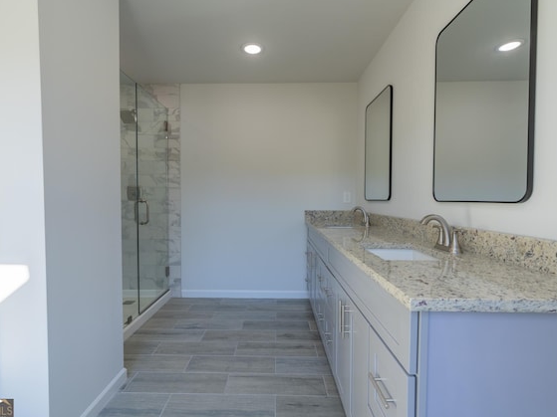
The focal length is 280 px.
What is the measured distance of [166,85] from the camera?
3.16 m

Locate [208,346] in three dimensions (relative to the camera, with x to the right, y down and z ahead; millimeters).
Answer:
(-553, 1089, 2206)

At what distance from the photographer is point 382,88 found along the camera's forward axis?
249 cm

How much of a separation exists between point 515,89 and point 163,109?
3089mm

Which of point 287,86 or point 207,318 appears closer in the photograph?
point 207,318

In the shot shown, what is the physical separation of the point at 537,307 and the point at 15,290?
1748mm

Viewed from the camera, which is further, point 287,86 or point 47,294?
point 287,86

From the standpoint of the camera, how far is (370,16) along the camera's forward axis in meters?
2.03

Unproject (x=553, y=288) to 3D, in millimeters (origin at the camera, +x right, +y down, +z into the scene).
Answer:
(745, 217, 795)

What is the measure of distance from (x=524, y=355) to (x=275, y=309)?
246 centimetres

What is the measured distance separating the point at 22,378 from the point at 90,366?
1.01 feet

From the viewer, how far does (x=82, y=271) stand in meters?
1.34

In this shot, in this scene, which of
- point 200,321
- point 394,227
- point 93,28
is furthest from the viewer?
point 200,321

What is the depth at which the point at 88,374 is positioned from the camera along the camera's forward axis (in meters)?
1.40

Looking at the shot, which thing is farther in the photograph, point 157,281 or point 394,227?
point 157,281

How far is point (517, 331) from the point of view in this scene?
0.72 metres

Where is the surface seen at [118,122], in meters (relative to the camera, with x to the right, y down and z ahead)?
(-0.96, -0.51, 1.65)

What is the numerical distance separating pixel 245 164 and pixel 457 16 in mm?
2257

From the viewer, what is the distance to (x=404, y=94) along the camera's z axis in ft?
6.75

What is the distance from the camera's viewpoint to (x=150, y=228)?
3035 millimetres

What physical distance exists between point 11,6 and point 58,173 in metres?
0.66

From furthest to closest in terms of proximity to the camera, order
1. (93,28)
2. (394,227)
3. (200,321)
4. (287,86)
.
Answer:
(287,86) > (200,321) > (394,227) > (93,28)

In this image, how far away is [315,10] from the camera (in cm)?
195
